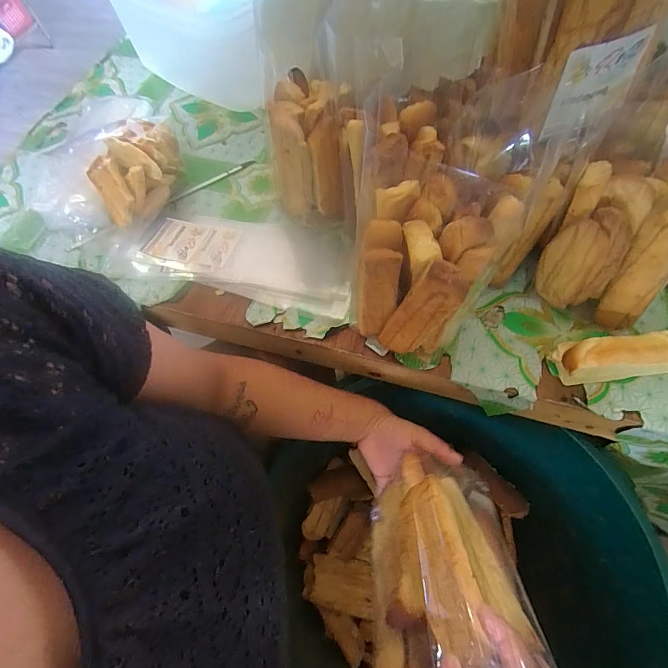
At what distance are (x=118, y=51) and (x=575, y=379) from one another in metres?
0.987

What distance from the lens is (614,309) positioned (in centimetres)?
40.0

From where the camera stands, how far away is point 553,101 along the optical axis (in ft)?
1.011

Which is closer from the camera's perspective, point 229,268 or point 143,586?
point 143,586

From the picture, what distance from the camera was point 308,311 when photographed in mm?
447

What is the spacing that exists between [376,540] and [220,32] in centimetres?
67.6

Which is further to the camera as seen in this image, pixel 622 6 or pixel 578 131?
pixel 578 131

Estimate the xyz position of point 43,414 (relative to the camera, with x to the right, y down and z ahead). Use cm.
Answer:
(-12.5, 3.5, 16.0)

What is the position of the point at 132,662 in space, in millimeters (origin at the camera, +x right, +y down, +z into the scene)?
(-83, 135, 153)

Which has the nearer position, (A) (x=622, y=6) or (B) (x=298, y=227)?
(A) (x=622, y=6)

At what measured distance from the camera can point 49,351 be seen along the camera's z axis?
17.7 centimetres

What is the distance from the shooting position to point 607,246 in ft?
1.116

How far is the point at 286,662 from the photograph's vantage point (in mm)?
225

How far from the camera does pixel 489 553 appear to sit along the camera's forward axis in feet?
0.980

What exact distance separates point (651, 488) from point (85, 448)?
0.700 m

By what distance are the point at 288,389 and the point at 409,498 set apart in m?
0.157

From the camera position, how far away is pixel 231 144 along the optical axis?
0.616 metres

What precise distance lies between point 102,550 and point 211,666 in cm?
7.8

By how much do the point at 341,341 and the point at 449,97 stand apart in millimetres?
283

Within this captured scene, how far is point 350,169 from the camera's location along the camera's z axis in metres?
0.432

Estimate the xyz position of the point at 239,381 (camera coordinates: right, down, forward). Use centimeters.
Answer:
(-9.3, 4.7, 36.5)

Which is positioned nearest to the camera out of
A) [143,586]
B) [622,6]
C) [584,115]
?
[143,586]

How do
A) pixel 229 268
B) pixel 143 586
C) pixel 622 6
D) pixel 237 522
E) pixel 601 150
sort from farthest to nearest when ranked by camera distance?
pixel 229 268 → pixel 601 150 → pixel 622 6 → pixel 237 522 → pixel 143 586
